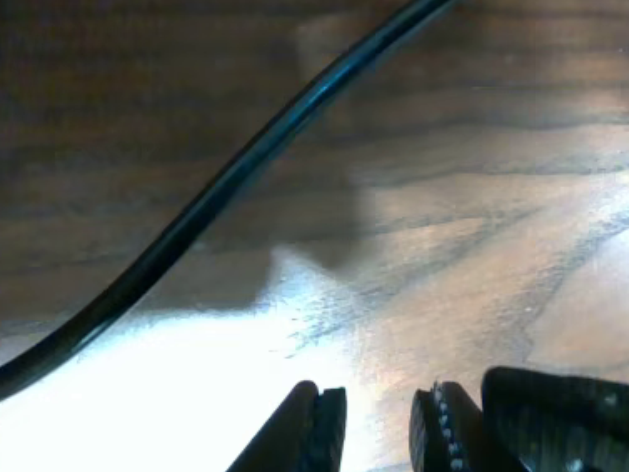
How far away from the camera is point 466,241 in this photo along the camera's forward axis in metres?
0.13

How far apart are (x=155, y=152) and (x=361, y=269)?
50 mm

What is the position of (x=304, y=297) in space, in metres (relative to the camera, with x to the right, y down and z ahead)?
(-0.002, 0.013, 0.116)

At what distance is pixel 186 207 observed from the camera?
9.8 centimetres

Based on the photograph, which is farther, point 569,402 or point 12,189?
point 12,189

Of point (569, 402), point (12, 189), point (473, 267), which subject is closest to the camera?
point (569, 402)

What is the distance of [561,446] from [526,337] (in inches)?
3.60

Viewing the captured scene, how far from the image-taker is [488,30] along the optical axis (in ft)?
0.35

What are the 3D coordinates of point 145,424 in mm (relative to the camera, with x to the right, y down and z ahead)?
(-33, 38, 113)

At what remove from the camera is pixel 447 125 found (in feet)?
0.37

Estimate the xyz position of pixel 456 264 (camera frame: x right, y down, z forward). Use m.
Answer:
(0.035, 0.007, 0.129)

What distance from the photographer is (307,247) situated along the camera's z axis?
0.365ft

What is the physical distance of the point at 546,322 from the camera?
6.01 inches

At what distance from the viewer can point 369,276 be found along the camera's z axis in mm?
121

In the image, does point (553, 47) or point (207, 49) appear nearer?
point (207, 49)

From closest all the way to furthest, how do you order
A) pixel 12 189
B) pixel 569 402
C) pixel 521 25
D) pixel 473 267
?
pixel 569 402 → pixel 12 189 → pixel 521 25 → pixel 473 267

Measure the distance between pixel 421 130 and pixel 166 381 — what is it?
7.2 cm

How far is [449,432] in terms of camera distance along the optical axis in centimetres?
7.5

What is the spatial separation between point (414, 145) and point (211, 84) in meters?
0.04

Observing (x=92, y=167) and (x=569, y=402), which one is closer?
(x=569, y=402)

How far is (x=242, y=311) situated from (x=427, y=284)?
45 millimetres

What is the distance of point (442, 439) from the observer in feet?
0.24
